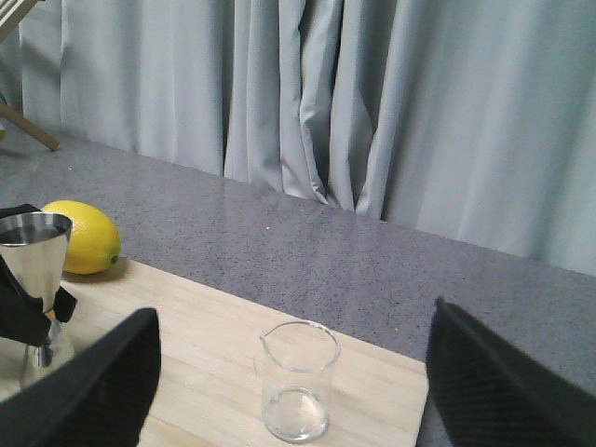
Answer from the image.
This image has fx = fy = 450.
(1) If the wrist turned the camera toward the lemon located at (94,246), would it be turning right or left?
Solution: left
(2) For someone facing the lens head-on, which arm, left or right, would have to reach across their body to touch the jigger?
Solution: left
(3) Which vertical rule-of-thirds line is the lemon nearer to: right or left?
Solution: left
